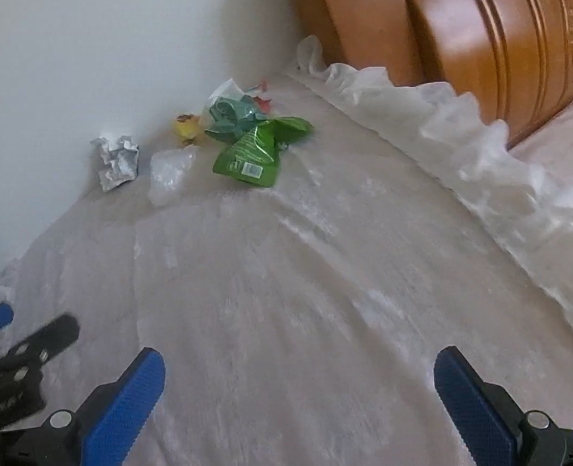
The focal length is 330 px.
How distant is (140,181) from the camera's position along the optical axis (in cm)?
42.8

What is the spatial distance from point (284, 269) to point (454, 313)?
0.433ft

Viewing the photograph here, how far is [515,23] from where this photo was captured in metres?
0.426

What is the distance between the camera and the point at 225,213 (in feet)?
1.045

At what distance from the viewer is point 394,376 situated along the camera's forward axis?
0.599 ft

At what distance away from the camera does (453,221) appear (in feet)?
0.753

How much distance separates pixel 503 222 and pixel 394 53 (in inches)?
13.37

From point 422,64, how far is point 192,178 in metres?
0.394

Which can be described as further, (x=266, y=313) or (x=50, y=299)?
(x=50, y=299)

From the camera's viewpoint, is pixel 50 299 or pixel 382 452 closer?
pixel 382 452

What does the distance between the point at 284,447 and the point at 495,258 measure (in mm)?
195

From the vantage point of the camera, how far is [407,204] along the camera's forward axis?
0.254m

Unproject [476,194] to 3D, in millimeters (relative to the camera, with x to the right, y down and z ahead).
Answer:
(150, -33, 228)

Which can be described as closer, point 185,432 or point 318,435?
point 318,435

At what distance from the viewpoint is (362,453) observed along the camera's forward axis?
0.161 metres

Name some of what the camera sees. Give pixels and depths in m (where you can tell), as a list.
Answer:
- crumpled paper ball (119, 160): 0.427 m
- yellow wrapper (188, 125): 0.410 m
- dark green bag (232, 115): 0.382 m
- wooden headboard (486, 5)
- clear plastic wad (169, 172)
- bright green packet (253, 151): 0.327 m

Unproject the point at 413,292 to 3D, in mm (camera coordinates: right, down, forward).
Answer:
(87, 40, 211)

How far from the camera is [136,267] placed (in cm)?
31.9
